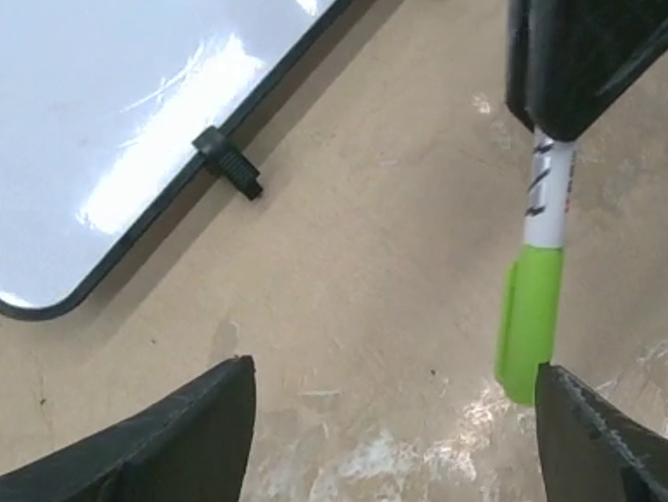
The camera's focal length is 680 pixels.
[INFO] breadth of the green cap at (530,312): 0.5 inches
[INFO] est. length of the green cap at (530,312): 1.6 inches
[INFO] distance camera to the green cap at (530,312): 6.6 inches
[INFO] depth of the whiteboard at (77,9): 11.6 inches
